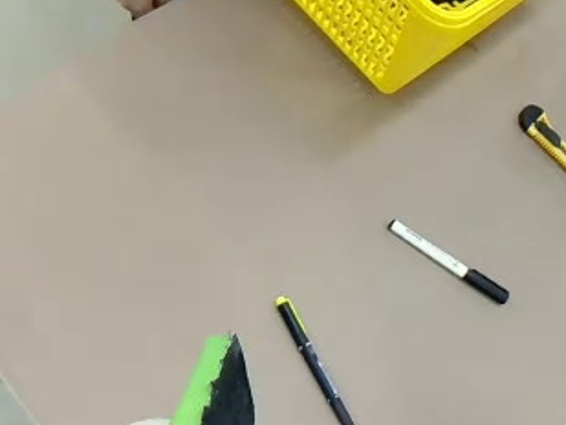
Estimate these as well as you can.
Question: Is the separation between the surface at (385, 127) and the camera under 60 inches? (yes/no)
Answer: Yes

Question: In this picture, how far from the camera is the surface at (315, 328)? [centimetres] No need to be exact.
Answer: 59

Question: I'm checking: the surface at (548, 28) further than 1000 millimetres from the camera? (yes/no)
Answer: No

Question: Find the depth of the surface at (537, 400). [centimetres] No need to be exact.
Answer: 59

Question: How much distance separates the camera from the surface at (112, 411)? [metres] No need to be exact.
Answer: 0.54

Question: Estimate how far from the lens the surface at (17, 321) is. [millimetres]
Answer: 549

